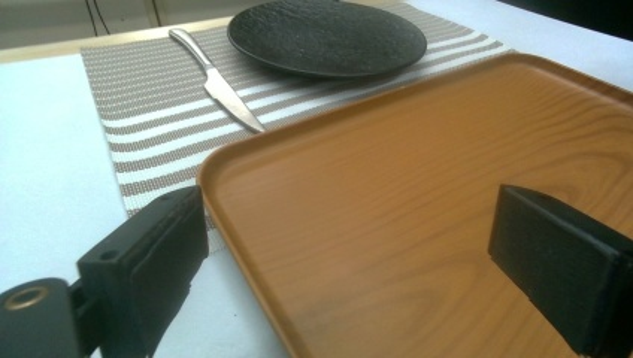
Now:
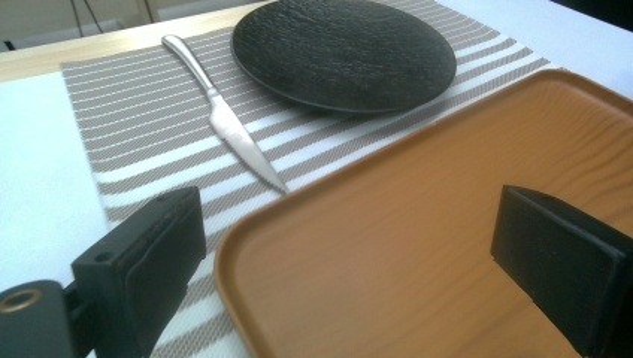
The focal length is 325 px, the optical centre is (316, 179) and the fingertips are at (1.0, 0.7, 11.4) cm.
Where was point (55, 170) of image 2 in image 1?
[70, 118]
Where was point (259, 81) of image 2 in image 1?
[249, 53]
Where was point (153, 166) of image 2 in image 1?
[152, 117]
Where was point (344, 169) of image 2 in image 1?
[315, 116]
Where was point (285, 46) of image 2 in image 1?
[277, 36]
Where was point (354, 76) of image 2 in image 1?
[336, 57]
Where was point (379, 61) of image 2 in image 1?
[360, 47]
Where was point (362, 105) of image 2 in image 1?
[339, 73]
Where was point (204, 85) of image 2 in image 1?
[202, 63]
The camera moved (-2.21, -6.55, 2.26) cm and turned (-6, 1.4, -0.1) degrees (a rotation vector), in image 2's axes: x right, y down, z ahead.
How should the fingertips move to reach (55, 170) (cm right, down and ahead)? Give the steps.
Same point in image 1: (70, 118)
Lens distortion: small
With the camera's turn undone = (70, 118) rotated by (6, -1.4, 0.1) degrees = (51, 80)
Parallax in y = 80 - 170 = -90 px
Pixels from centre = 80 - 179 = -99 px
Depth = (focal length * move down - pixels from centre * move ahead) / parallax = (325 * (-6.55) - (-99) * 2.26) / (-90) = (-2128.75 - (-223.74)) / (-90) = -1905.01 / (-90) = 21.2 cm
Right of the camera: about -17.2 cm
Down from the camera: about -0.6 cm
From the fingertips = (right, down, depth) - fingertips = (-17.2, -0.6, 21.2) - (1.0, 0.7, 11.4) = (-18.2, -1.3, 9.8) cm
If I closed now, would that point be between the fingertips? no
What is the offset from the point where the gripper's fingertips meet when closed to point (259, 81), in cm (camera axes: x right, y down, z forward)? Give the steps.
Same point in image 1: (249, 53)
Lens distortion: small
With the camera's turn undone = (249, 53) rotated by (6, -1.4, 0.1) degrees = (237, 11)
Parallax in y = 11 - 81 = -70 px
Pixels from centre = 11 - 179 = -168 px
Depth = (focal length * move down - pixels from centre * move ahead) / parallax = (325 * (-6.55) - (-168) * 2.26) / (-70) = (-2128.75 - (-379.68)) / (-70) = -1749.07 / (-70) = 25.0 cm
Right of the camera = (x - centre x) * depth / focal length = (259 - 316) * 25.0 / 325 = -4.4 cm
Down from the camera = (y - centre y) * depth / focal length = (81 - 179) * 25.0 / 325 = -7.5 cm
From the fingertips = (right, down, depth) - fingertips = (-4.4, -7.5, 25.0) - (1.0, 0.7, 11.4) = (-5.4, -8.2, 13.6) cm
If I closed now, would that point be between the fingertips? no
